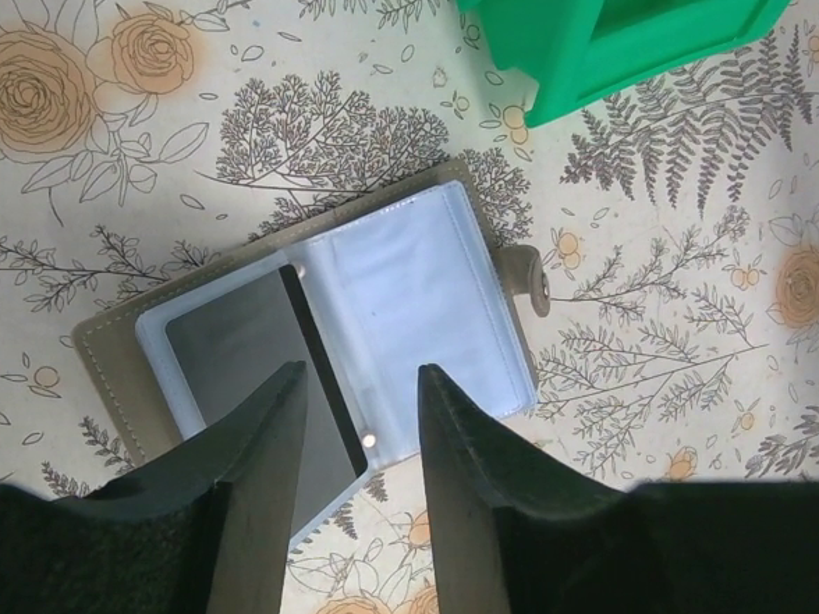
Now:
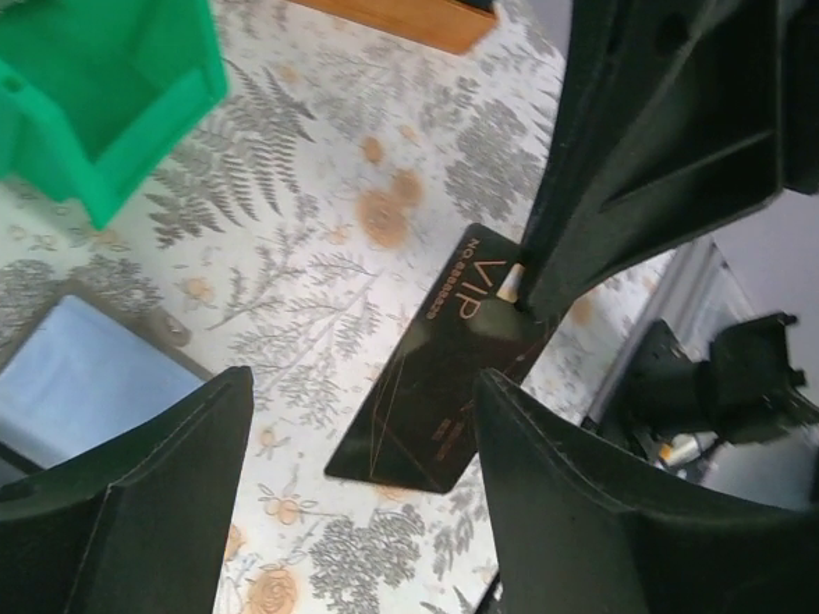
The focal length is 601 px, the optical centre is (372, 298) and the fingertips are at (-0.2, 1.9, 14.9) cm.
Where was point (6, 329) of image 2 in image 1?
[370, 176]
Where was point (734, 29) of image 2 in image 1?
out of view
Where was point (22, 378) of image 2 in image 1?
[362, 241]
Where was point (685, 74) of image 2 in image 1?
out of view
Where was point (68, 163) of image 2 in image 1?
[572, 28]
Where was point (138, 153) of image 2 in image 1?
[630, 61]
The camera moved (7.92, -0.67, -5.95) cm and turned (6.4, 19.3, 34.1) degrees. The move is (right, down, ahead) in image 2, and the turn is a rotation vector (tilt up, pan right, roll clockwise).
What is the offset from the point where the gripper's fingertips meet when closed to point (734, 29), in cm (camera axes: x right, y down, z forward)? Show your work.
Same point in image 1: out of view, so can't triangulate
Depth ~ 14.6 cm
Right of the camera = (x - centre x) * depth / focal length = (734 - 372) * 14.6 / 601 = 8.8 cm
Down from the camera = (y - centre y) * depth / focal length = (29 - 298) * 14.6 / 601 = -6.5 cm
From the fingertips = (right, down, depth) - fingertips = (8.8, -6.5, 14.6) - (-0.2, 1.9, 14.9) = (9.0, -8.4, -0.3) cm
Would the fingertips close on that exact spot? no
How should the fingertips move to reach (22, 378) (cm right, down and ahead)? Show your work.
Same point in image 1: (362, 241)
Lens distortion: small
Corrected for the turn = (362, 241) rotated by (-6.4, -19.3, -34.1) degrees = (150, 382)
Shift in x = 150 - 22 = 128 px
Pixels from centre = 150 - 372 = -222 px
Depth = (focal length * move right - pixels from centre * move ahead) / shift = (601 * 7.92 - (-222) * (-5.95)) / 128 = (4759.92 - 1320.9) / 128 = 3439.02 / 128 = 26.9 cm
Right of the camera = (x - centre x) * depth / focal length = (22 - 372) * 26.9 / 601 = -15.7 cm
Down from the camera = (y - centre y) * depth / focal length = (378 - 298) * 26.9 / 601 = 3.6 cm
From the fingertips = (right, down, depth) - fingertips = (-15.7, 3.6, 26.9) - (-0.2, 1.9, 14.9) = (-15.5, 1.7, 12.0) cm
Would the fingertips close on that exact spot? no
